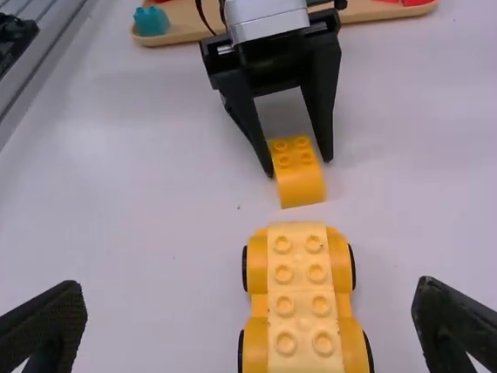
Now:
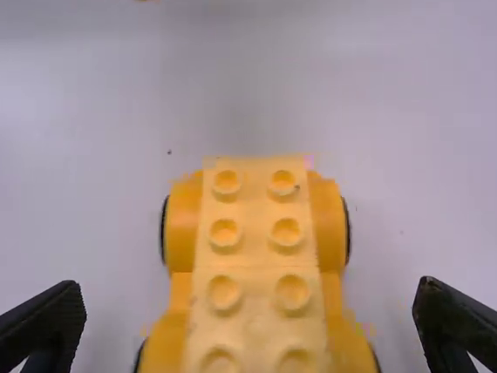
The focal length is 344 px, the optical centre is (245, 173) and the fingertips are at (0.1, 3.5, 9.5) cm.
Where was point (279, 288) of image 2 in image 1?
[314, 303]
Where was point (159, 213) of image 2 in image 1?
[241, 257]
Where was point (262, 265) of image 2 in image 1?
[304, 290]
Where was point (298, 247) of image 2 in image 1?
[323, 280]
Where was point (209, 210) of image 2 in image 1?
[273, 259]
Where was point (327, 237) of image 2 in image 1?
[339, 273]
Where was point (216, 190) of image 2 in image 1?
[276, 248]
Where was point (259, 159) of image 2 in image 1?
[298, 228]
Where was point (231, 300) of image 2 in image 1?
[289, 309]
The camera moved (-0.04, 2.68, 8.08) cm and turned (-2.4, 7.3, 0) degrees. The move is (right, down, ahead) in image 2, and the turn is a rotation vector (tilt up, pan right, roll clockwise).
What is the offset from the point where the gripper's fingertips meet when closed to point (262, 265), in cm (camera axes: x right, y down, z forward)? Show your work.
Same point in image 1: (304, 290)
Lens distortion: small, but the point shifts too little to triangulate reliably
Depth ~ 8.6 cm
Right of the camera = (x - centre x) * depth / focal length = (262 - 245) * 8.6 / 344 = 0.4 cm
Down from the camera = (y - centre y) * depth / focal length = (265 - 173) * 8.6 / 344 = 2.3 cm
Offset = (right, down, depth) - fingertips = (0.4, 2.3, 8.6) - (0.1, 3.5, 9.5) = (0.3, -1.2, -0.9) cm
Would closing now pinch that exact spot? maybe
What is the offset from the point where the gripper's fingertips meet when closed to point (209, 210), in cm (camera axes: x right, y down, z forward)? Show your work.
Same point in image 1: (273, 259)
Lens distortion: small
With the camera's turn undone = (273, 259) rotated by (2.4, -7.3, 0) degrees = (229, 244)
Parallax in y = 244 - 210 = 34 px
Pixels from centre = 244 - 173 = 71 px
Depth = (focal length * move down - pixels from centre * move ahead) / parallax = (344 * 2.68 - 71 * 8.08) / 34 = (921.92 - 573.68) / 34 = 348.24 / 34 = 10.2 cm
Right of the camera = (x - centre x) * depth / focal length = (209 - 245) * 10.2 / 344 = -1.1 cm
Down from the camera = (y - centre y) * depth / focal length = (210 - 173) * 10.2 / 344 = 1.1 cm
Offset = (right, down, depth) - fingertips = (-1.1, 1.1, 10.2) - (0.1, 3.5, 9.5) = (-1.2, -2.4, 0.7) cm
Would closing now pinch that exact spot? no
